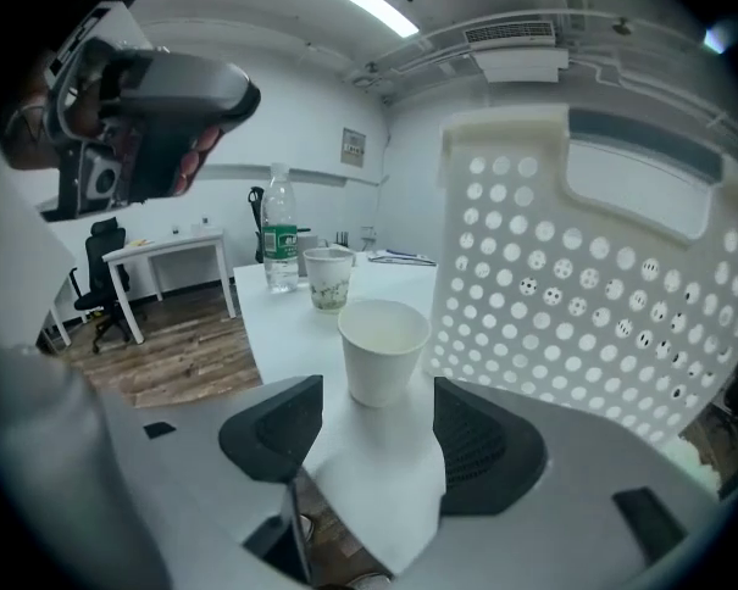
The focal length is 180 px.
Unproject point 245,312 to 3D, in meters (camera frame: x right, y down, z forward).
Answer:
(-0.200, 0.030, 0.270)

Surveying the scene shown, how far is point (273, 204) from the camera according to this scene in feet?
0.91

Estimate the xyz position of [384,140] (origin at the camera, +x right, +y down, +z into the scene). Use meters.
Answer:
(0.257, -2.708, 2.652)

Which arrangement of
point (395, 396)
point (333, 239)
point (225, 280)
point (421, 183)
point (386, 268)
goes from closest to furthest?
point (395, 396) → point (386, 268) → point (225, 280) → point (421, 183) → point (333, 239)

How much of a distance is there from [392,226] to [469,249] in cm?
320.3

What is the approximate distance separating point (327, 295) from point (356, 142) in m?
3.21

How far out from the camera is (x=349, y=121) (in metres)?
2.16

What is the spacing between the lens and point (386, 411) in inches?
5.82

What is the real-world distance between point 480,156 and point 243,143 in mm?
2741

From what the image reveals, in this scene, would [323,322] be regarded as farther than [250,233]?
No

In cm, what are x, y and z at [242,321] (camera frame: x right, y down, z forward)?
(-114.8, 24.3, 149.4)

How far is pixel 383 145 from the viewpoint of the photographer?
105.69 inches

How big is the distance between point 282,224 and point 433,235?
8.639 ft

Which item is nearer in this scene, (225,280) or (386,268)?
(386,268)

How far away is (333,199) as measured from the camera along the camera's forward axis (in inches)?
105.24

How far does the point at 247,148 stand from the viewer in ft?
5.30

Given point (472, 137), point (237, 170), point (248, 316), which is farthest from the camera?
point (237, 170)

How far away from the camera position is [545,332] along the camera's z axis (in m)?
0.10

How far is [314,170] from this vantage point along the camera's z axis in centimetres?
224.9

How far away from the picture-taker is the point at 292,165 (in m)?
2.04

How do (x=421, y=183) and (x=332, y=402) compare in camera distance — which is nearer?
(x=332, y=402)

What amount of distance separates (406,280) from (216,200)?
2.56 metres

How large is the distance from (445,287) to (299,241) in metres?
0.35
